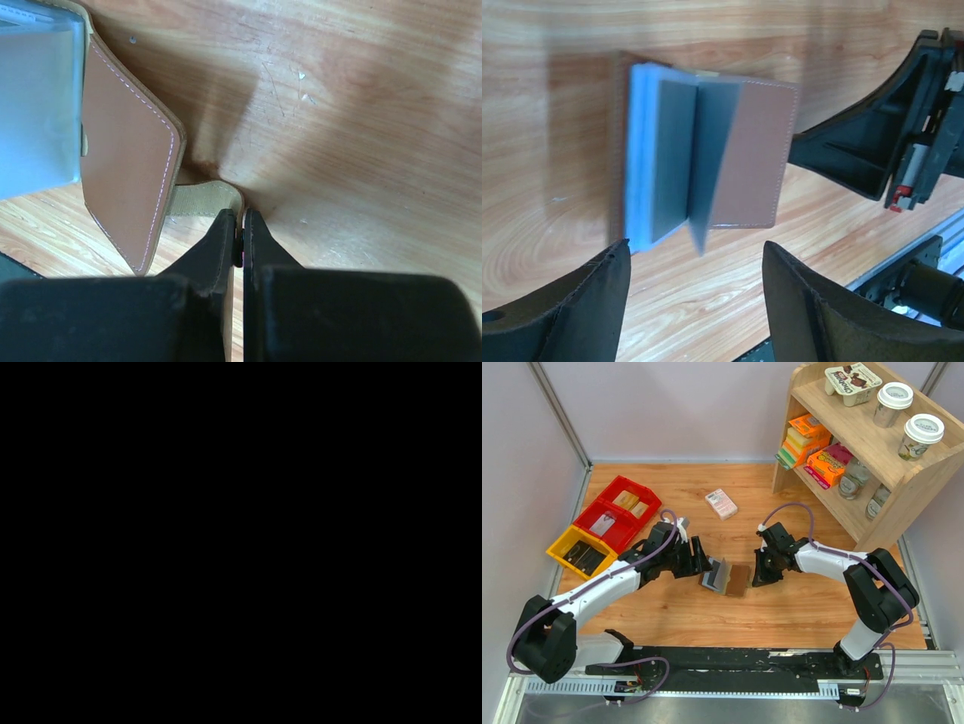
Question: from the fingertips, is the brown cover at x=759, y=155 under 7.8 centimetres away
Answer yes or no.
Answer: No.

